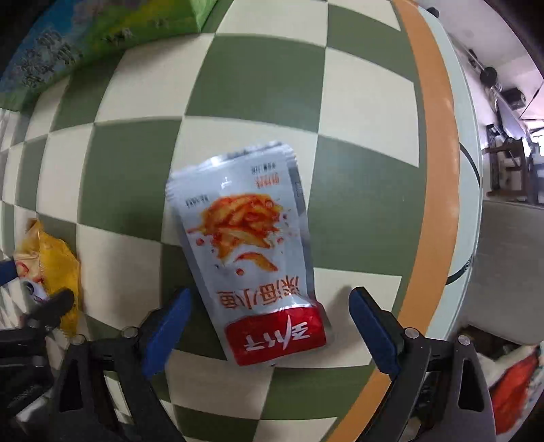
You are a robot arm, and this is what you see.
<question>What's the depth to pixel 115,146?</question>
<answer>Pixel 115,146 lies at roughly 0.103 m from the camera.</answer>
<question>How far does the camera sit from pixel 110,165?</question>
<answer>As far as I can tell, pixel 110,165 is 0.104 m from the camera.</answer>
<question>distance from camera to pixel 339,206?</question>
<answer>Seen from the camera, pixel 339,206 lies at a depth of 0.115 m.</answer>
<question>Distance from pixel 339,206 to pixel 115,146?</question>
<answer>From pixel 115,146 to pixel 339,206 it is 0.149 m.</answer>
